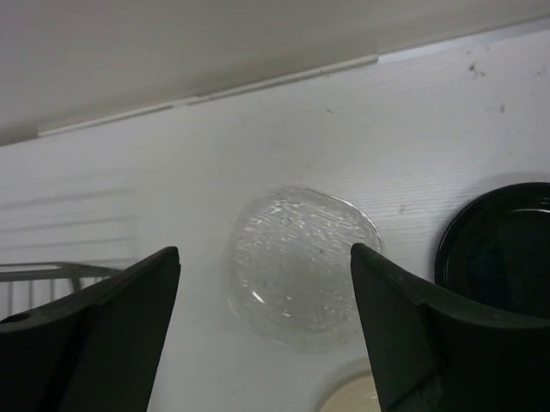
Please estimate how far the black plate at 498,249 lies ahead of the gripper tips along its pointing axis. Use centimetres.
7 cm
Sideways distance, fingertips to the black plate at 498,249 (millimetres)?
Right by 189 mm
